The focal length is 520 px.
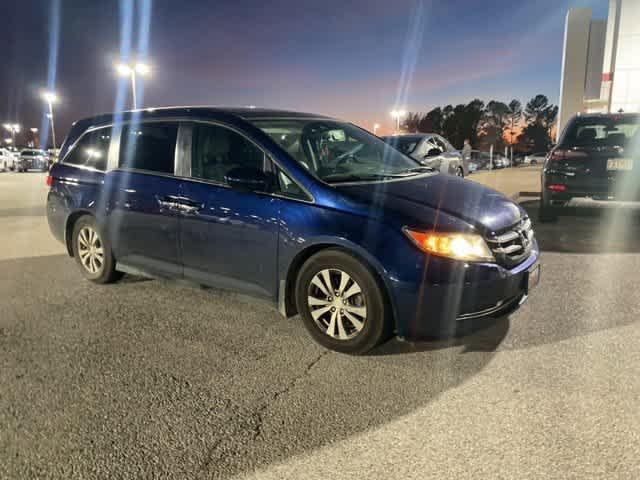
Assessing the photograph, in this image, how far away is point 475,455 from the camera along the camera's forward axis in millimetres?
2410

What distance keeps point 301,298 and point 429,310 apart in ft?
3.03

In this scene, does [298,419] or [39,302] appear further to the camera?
[39,302]

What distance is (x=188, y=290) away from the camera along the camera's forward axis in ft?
16.7

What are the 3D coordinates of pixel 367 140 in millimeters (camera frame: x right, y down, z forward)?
(452, -946, 4945)

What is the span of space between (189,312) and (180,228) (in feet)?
2.43

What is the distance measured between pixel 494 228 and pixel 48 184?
4.69 m

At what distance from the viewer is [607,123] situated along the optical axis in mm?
8109

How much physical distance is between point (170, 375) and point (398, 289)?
1.53 meters

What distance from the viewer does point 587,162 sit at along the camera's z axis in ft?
25.3

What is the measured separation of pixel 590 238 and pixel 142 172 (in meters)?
6.21

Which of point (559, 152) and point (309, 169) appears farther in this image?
point (559, 152)

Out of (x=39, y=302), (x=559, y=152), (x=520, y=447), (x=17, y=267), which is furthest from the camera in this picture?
(x=559, y=152)

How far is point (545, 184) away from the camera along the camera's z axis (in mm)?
8180

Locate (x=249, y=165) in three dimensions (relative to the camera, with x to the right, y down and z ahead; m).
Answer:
(-0.54, -0.57, 4.00)

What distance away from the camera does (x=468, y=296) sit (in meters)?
3.24

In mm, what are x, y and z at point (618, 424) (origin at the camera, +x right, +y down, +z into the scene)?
(1523, 941, 2654)

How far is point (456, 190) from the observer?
13.0 feet

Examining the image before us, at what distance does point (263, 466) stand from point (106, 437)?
0.83 metres

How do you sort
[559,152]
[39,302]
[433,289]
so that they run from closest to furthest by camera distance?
[433,289]
[39,302]
[559,152]

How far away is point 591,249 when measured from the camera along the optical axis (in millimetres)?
6754

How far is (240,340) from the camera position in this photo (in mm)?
3836

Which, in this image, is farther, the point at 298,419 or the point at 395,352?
the point at 395,352
